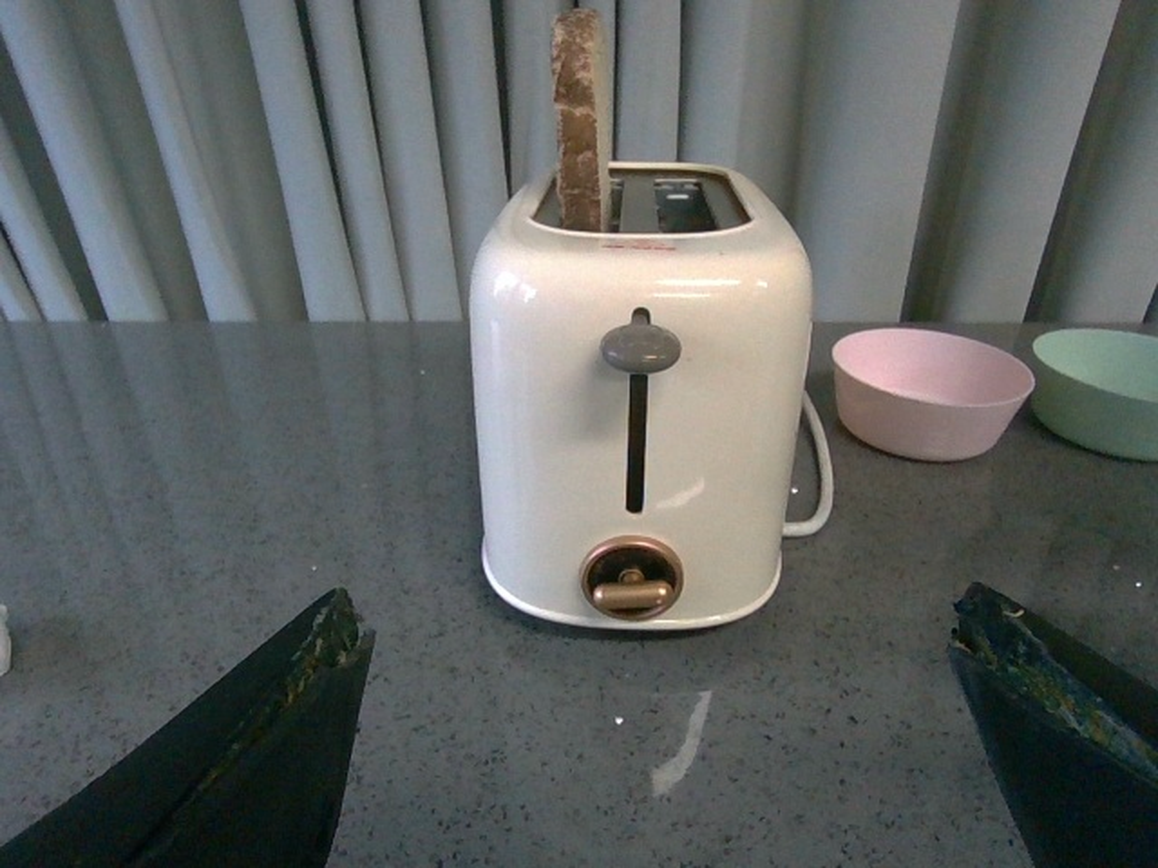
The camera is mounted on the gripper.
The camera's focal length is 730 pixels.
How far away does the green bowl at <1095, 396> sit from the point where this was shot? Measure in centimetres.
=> About 41.7 cm.
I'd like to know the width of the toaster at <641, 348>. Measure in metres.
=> About 0.114 m.
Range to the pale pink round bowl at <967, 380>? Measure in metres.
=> About 0.471 m.
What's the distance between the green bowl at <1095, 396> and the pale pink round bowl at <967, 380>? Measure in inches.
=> About 2.9 in.
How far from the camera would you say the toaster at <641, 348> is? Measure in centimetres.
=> About 20.5 cm.
